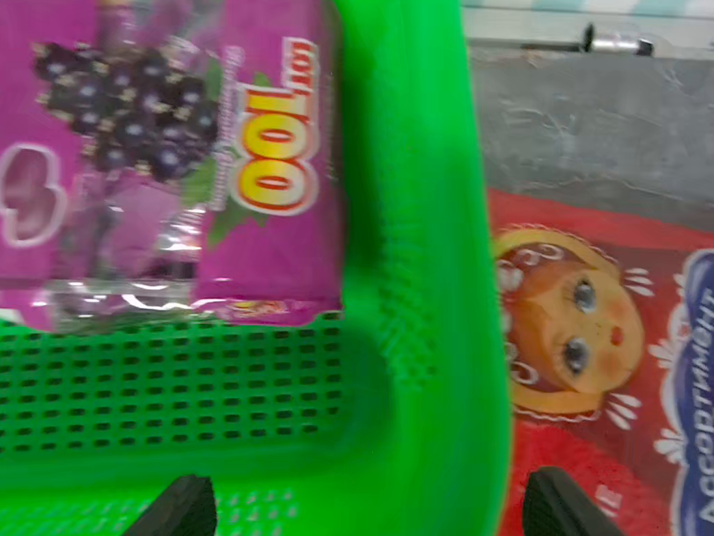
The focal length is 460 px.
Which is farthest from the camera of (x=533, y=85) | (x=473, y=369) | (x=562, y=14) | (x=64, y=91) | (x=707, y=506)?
(x=562, y=14)

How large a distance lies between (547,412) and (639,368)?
3.8 cm

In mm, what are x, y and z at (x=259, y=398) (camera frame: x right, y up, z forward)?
(-45, -57, 220)

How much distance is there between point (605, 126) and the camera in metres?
0.24

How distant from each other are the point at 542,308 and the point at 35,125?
20.8cm

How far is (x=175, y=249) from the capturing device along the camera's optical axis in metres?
0.17

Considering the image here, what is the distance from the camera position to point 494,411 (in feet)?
0.40

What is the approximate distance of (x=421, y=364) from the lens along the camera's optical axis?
14.9 cm

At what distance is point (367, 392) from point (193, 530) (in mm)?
135

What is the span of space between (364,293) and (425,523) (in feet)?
0.36

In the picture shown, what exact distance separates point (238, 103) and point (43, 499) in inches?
7.17

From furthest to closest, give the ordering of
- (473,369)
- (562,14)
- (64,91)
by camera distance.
(562,14) > (64,91) > (473,369)

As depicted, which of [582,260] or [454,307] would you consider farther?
[582,260]

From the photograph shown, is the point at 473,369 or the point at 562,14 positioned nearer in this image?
the point at 473,369

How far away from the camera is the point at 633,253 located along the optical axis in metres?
0.18

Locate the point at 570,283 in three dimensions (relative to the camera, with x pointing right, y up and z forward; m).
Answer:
(0.084, -0.005, 0.177)

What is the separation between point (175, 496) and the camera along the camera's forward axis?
3.15 inches

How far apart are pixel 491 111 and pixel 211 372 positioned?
191 mm

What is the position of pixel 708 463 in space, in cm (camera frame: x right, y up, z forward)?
(12.5, -6.4, 16.1)

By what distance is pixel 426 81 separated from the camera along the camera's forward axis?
0.473 feet

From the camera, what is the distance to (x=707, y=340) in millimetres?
175

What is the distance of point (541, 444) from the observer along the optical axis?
0.530 ft

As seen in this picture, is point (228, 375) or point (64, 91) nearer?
point (64, 91)
